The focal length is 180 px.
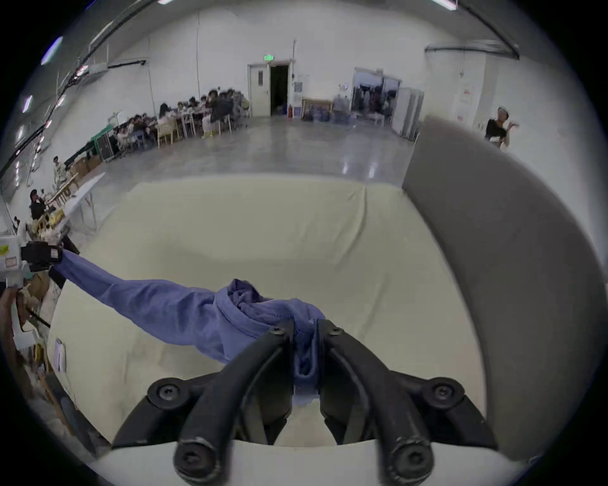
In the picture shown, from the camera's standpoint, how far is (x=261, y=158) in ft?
7.992

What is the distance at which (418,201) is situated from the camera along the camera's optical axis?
79.9cm

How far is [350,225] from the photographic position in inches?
27.70

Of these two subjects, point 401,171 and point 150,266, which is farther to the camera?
point 401,171

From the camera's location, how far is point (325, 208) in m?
0.773

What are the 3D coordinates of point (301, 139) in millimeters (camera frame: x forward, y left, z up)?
(3291, 40, 2122)

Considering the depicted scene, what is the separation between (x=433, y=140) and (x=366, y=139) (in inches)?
152.53

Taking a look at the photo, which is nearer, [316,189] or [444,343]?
[444,343]

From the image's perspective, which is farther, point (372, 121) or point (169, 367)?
point (372, 121)

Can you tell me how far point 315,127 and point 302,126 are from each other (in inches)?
14.22

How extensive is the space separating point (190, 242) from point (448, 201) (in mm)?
1050

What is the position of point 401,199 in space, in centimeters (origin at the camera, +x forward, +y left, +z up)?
(88.2, -53.7, 24.3)

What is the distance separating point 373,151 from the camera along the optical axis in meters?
3.097

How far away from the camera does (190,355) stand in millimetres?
345

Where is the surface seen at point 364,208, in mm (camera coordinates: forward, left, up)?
(788, -281, 157)

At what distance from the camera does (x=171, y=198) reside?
0.821 metres

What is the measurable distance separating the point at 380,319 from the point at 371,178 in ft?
7.072

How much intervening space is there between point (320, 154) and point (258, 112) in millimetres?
4475

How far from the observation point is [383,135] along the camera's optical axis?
438.2 cm

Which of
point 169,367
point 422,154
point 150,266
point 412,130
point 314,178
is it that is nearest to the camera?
point 169,367

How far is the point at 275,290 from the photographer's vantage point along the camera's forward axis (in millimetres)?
499

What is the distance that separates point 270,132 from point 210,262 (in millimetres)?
4134

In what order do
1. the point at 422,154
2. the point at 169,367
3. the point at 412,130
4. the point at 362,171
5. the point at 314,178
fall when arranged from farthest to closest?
the point at 412,130, the point at 362,171, the point at 314,178, the point at 422,154, the point at 169,367
